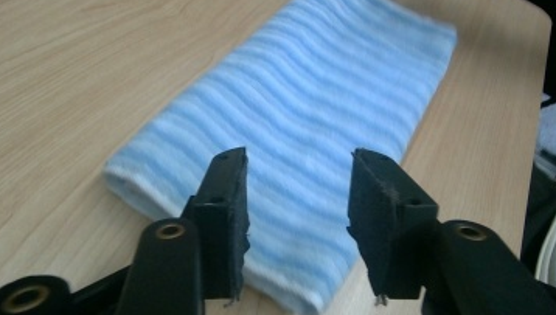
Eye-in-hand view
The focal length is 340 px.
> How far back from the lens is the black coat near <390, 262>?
I can't answer that: there isn't a black coat in the photo.
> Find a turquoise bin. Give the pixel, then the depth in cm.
There isn't a turquoise bin in this view.
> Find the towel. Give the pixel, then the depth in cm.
<305, 135>, 23.7 centimetres
